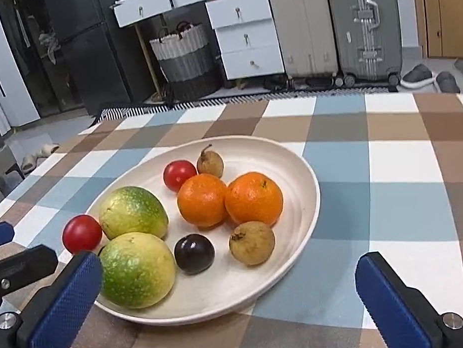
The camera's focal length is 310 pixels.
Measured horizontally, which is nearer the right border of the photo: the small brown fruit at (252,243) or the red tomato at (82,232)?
the small brown fruit
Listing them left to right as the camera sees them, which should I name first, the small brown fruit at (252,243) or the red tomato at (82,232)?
the red tomato
